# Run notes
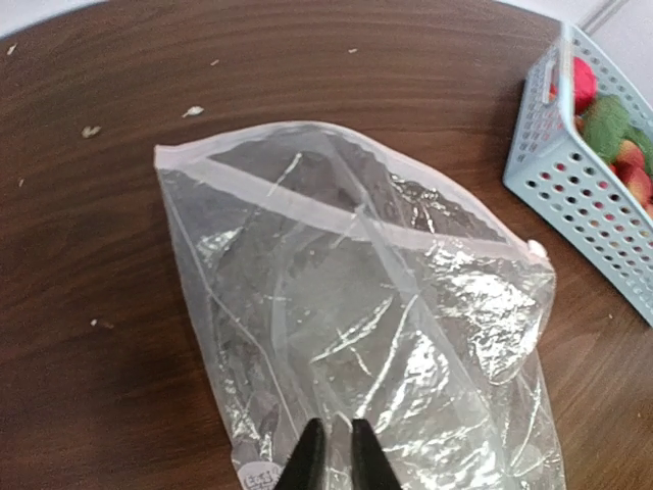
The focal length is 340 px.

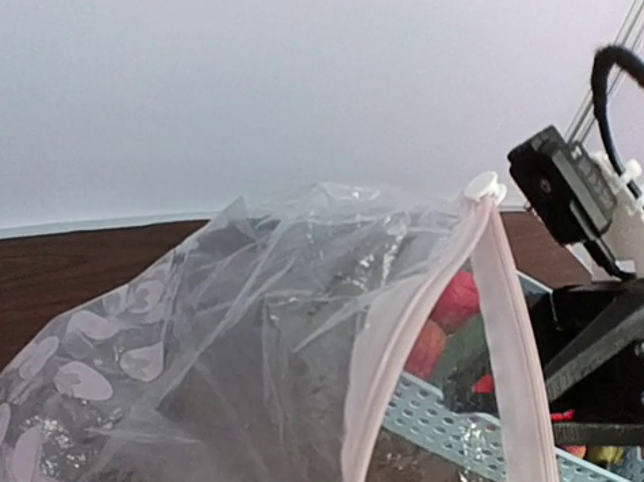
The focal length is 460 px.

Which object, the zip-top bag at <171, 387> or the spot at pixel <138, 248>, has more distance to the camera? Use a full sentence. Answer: Between the zip-top bag at <171, 387> and the spot at pixel <138, 248>, the one lying at greater depth is the spot at pixel <138, 248>.
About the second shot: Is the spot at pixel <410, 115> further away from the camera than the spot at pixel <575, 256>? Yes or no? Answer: No.
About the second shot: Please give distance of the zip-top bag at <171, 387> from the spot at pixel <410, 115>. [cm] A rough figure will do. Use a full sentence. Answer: distance from the zip-top bag at <171, 387> to the spot at pixel <410, 115> is roughly 44 centimeters
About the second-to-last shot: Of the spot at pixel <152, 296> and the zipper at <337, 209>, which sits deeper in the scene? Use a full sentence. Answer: In terms of distance to the camera, between the spot at pixel <152, 296> and the zipper at <337, 209> the larger belongs to the zipper at <337, 209>.
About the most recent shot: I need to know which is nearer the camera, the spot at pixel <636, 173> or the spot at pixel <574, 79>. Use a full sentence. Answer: Between the spot at pixel <574, 79> and the spot at pixel <636, 173>, the nearer to the camera turns out to be the spot at pixel <636, 173>.
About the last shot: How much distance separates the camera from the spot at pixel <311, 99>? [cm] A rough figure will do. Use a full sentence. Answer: The spot at pixel <311, 99> lies at roughly 51 centimeters from the camera.
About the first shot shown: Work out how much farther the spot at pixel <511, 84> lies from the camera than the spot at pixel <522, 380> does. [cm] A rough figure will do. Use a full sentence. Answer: The distance from the camera to the spot at pixel <511, 84> exceeds that to the spot at pixel <522, 380> by 10 centimeters.
